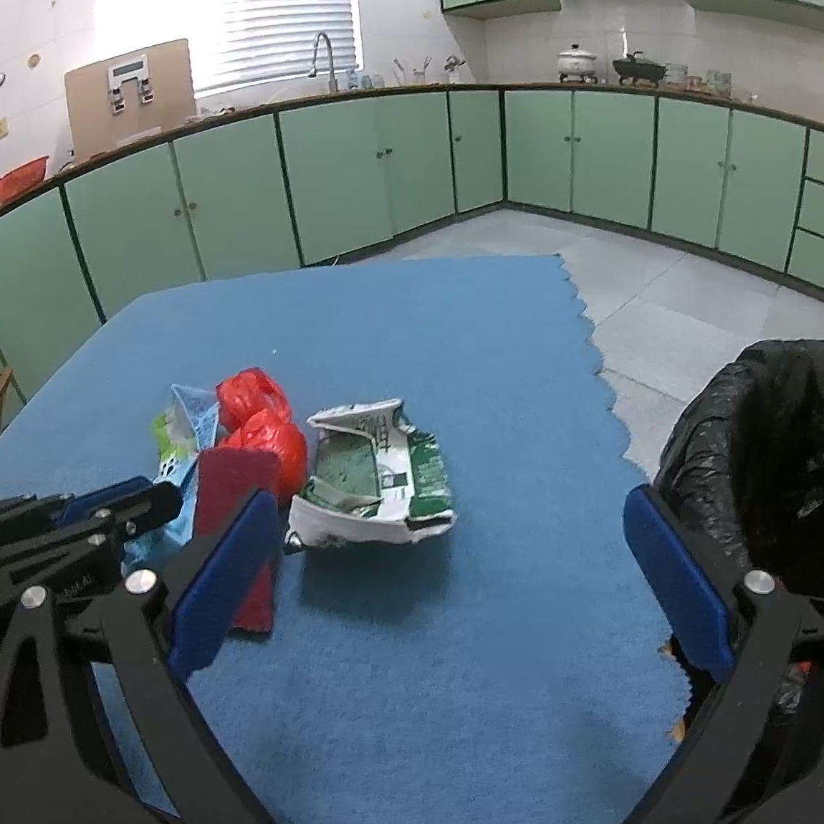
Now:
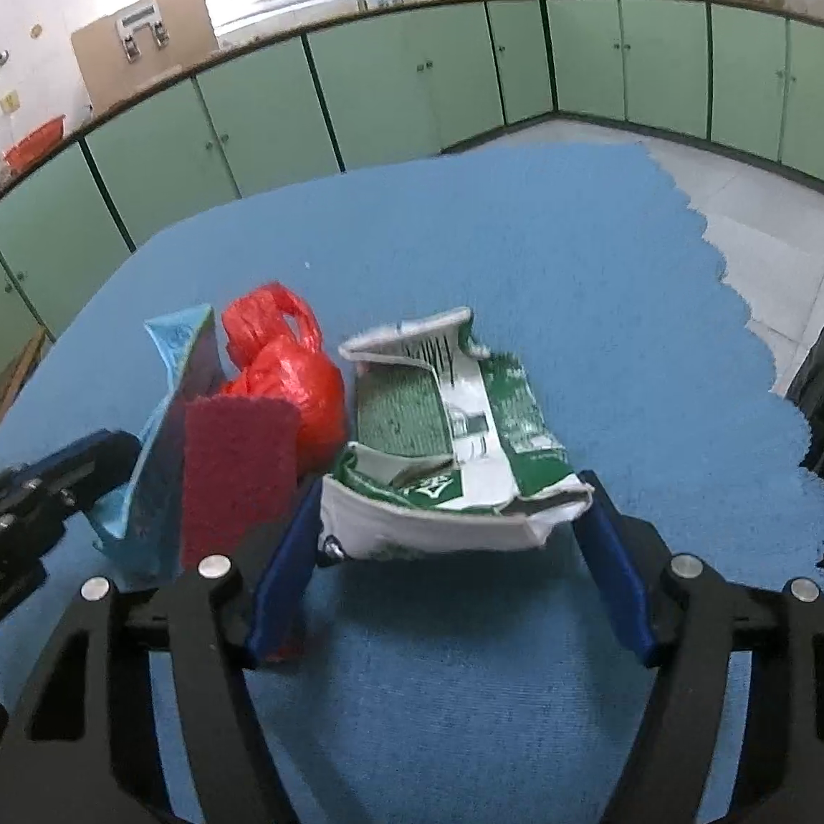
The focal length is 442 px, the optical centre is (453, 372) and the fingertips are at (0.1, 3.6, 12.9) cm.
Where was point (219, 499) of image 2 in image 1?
[221, 515]
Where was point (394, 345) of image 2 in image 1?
[347, 420]
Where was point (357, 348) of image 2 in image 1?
[321, 420]
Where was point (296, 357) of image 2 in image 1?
[276, 424]
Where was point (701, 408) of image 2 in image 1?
[563, 471]
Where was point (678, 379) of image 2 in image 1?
[549, 451]
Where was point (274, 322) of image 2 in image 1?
[258, 398]
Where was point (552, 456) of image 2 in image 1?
[439, 499]
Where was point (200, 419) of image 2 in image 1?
[210, 462]
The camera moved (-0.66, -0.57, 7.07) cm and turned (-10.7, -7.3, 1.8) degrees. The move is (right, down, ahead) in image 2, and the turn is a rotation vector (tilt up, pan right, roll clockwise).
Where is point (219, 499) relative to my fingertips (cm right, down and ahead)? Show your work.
Match in image 1: (221, 515)
Lens distortion: too large to triangulate
Depth by eye ≈ 11.6 cm
Right of the camera ≈ -7.1 cm
Down from the camera ≈ 3.8 cm
From the fingertips = (right, down, depth) − fingertips = (-7.1, 3.8, 11.6) − (0.1, 3.6, 12.9) = (-7.2, 0.2, -1.3) cm
Between the fingers? no
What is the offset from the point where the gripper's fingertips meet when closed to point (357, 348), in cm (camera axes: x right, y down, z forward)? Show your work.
Match in image 1: (321, 420)
Lens distortion: too large to triangulate
Depth by eye ≈ 17.4 cm
Right of the camera = (x − centre x) × depth ÷ focal length = (357 − 453) × 17.4 ÷ 442 = -3.8 cm
Down from the camera = (y − centre y) × depth ÷ focal length = (348 − 372) × 17.4 ÷ 442 = -0.9 cm
From the fingertips = (right, down, depth) − fingertips = (-3.8, -0.9, 17.4) − (0.1, 3.6, 12.9) = (-3.9, -4.5, 4.5) cm
Between the fingers? no
